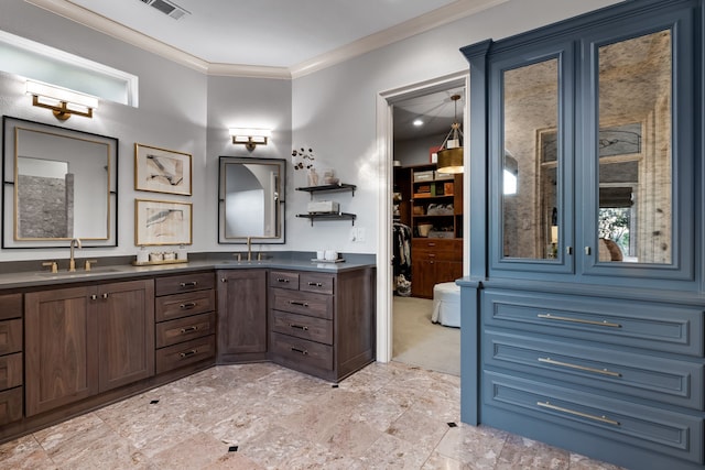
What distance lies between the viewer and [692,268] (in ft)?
5.32

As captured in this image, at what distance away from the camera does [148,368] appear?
2.58 m

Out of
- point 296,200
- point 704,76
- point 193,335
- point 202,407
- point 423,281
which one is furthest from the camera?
point 423,281

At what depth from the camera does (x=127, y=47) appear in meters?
3.03

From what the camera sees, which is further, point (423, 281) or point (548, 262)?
point (423, 281)

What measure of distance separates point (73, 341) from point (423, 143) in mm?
5854

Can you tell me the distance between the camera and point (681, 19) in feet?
5.40

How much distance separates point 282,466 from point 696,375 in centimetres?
201

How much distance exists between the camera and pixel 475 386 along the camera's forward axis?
6.96 ft

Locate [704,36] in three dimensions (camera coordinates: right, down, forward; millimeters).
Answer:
(1640, -924, 1585)

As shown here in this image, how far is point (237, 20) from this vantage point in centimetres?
288

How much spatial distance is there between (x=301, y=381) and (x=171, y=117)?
2.79m

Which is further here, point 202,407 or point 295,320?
point 295,320

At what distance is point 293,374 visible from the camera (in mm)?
2910

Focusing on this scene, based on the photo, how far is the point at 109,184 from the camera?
2.90 meters

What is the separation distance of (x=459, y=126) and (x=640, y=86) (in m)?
3.94

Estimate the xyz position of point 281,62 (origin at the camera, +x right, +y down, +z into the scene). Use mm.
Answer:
(-752, -1830, 3600)

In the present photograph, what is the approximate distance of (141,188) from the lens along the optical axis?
3115 mm

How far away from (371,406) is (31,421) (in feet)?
6.87

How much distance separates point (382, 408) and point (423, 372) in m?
0.73

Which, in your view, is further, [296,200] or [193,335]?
[296,200]

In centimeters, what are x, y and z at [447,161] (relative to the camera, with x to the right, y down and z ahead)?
(125, -97, 445)

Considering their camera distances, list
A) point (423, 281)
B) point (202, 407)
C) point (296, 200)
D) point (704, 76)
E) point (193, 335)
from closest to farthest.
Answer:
point (704, 76), point (202, 407), point (193, 335), point (296, 200), point (423, 281)
